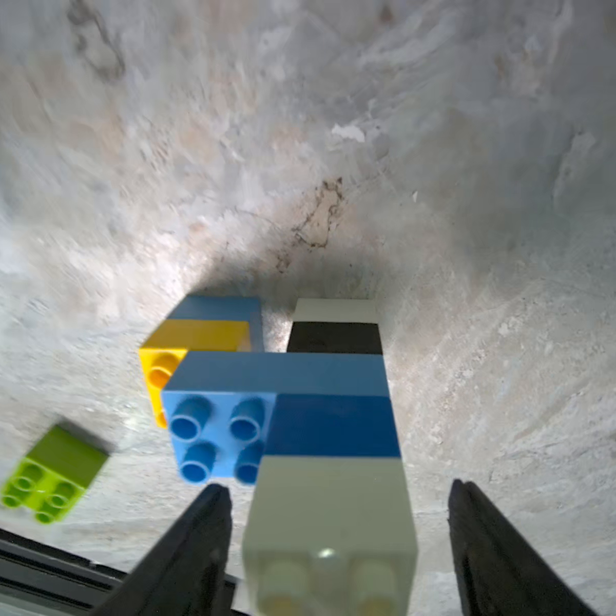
1. If the lime-green brick at column 55, row 473 were shoved to the right across the picture, would it head toward the middle or the edge?
1. the edge 2. the middle
2. the middle
2. Reading the image from left to right, which do you come to first, the lime-green brick at column 55, row 473 or the long blue brick at column 339, row 426?
1. the long blue brick 2. the lime-green brick
2. the lime-green brick
